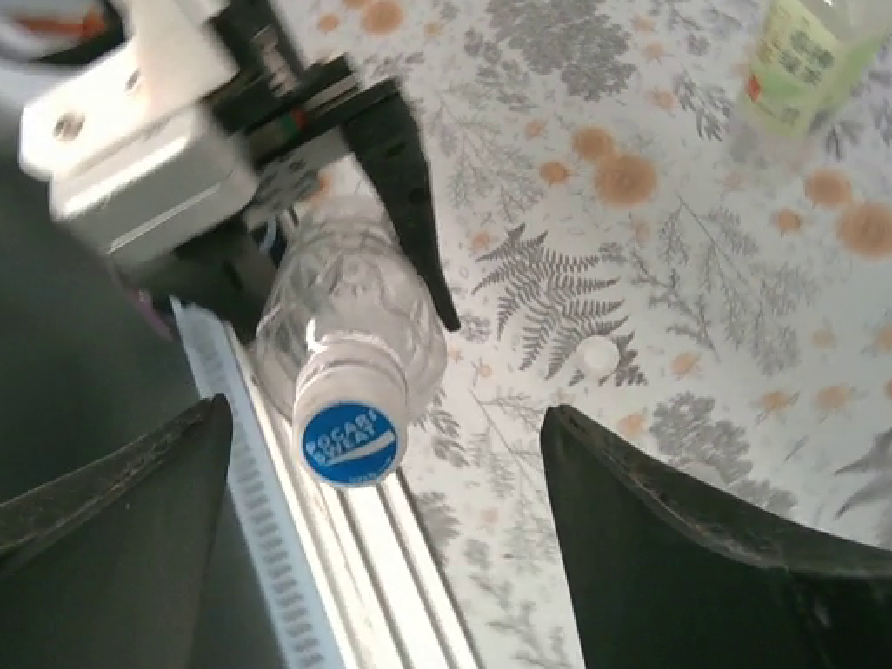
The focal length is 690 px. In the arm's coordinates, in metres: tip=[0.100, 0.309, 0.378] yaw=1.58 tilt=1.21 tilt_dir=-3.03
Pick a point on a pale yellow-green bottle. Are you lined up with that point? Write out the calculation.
Pale yellow-green bottle: at (835, 0)
Spot straight below the gripper: (412, 435)
Error right in the picture ≈ 0.189 m
Error up in the picture ≈ 0.244 m
Picture right, in the arm's axes = (cos(yaw), sin(yaw)) = (cos(1.58), sin(1.58)) = (-0.009, 1.000)
Picture up, in the arm's axes = (-sin(yaw), cos(yaw)) = (-1.000, -0.009)
Move = error right × picture right + error up × picture up = 0.189 × (-0.009, 1.000) + 0.244 × (-1.000, -0.009) = (-0.246, 0.187) m
Goal = tip + move = (0.100, 0.309) + (-0.246, 0.187) = (-0.146, 0.496) m
Length of the move = √((-0.246)² + 0.187²) = 0.309 m
Lined up (within 0.02 m)? 0.309 ≥ 0.02, so no
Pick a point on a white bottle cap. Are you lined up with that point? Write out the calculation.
White bottle cap: at (595, 355)
Spot straight below the gripper: (412, 435)
Error right in the picture ≈ 0.060 m
Error up in the picture ≈ 0.114 m
Picture right, in the arm's axes = (cos(yaw), sin(yaw)) = (cos(1.58), sin(1.58)) = (-0.009, 1.000)
Picture up, in the arm's axes = (-sin(yaw), cos(yaw)) = (-1.000, -0.009)
Move = error right × picture right + error up × picture up = 0.060 × (-0.009, 1.000) + 0.114 × (-1.000, -0.009) = (-0.115, 0.059) m
Goal = tip + move = (0.100, 0.309) + (-0.115, 0.059) = (-0.015, 0.368) m
Length of the move = √((-0.115)² + 0.059²) = 0.129 m
Lined up (within 0.02 m)? 0.129 ≥ 0.02, so no
